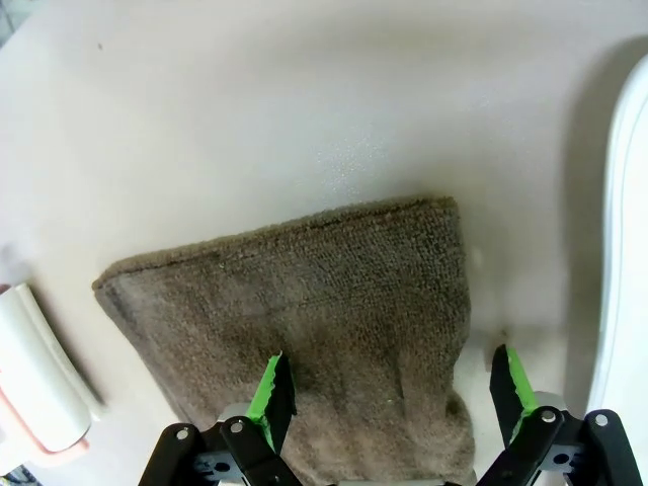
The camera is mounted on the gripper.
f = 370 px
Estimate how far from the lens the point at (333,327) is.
The camera is 137 millimeters from the point at (333,327).
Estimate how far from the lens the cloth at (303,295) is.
The camera is 134 millimeters from the cloth at (303,295).
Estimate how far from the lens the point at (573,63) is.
The camera is 90 millimeters from the point at (573,63).
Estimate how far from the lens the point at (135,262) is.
The camera is 150 millimeters from the point at (135,262).
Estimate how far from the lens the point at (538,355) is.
The camera is 134 millimeters from the point at (538,355).
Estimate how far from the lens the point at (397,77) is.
The camera is 106 millimeters from the point at (397,77).
